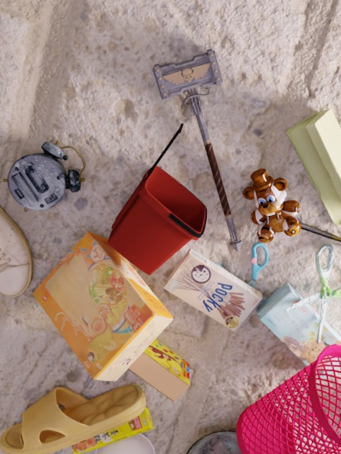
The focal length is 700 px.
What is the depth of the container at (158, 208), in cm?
108.9
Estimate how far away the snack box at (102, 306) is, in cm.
112.5
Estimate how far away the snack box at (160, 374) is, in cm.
120.0
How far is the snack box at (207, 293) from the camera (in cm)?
119.6
